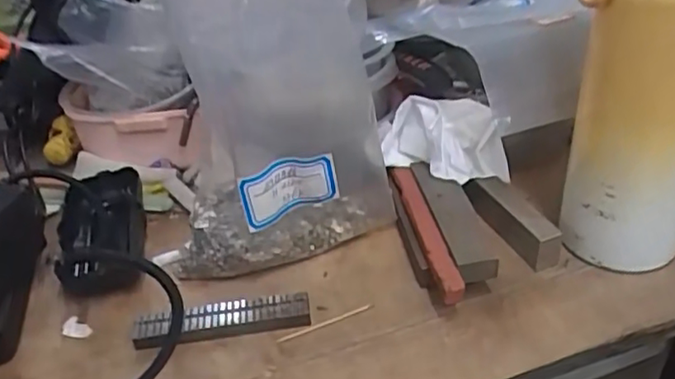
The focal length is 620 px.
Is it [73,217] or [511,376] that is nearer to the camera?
[511,376]

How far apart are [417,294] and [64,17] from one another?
0.32 metres

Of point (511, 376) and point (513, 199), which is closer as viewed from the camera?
point (511, 376)

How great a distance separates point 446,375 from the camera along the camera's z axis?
31.7 cm

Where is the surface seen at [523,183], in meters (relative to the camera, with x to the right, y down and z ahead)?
(0.136, -0.005, 0.454)

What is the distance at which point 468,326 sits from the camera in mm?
346

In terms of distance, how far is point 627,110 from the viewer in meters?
0.31

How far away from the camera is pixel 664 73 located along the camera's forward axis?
11.60 inches

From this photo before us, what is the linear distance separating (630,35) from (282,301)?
22.7 centimetres

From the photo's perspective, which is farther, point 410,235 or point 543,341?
point 410,235

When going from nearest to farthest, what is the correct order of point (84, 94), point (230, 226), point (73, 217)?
point (230, 226)
point (73, 217)
point (84, 94)

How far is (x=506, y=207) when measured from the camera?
0.39 meters

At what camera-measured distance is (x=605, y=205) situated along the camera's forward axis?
34.6cm

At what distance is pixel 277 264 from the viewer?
1.269ft

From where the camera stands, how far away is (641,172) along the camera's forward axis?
12.84 inches

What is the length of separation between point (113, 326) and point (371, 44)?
0.782 ft

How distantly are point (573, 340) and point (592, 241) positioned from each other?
6.5cm

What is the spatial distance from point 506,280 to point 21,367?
277 millimetres

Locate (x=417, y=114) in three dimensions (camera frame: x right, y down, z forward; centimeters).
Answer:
(5.5, -5.1, 42.8)

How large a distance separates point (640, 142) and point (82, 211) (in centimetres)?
35.8

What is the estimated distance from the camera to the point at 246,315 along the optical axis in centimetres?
35.3

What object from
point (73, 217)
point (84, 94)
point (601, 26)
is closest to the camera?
point (601, 26)

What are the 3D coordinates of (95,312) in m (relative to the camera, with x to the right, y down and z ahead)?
(-0.145, 0.074, 0.371)
